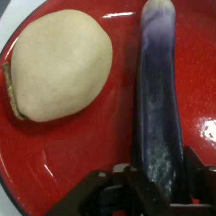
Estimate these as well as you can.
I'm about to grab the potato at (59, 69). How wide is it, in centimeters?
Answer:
8.3 cm.
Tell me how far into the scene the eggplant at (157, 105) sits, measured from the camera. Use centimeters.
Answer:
18.6 cm.
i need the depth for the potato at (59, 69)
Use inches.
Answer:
7.5 in.
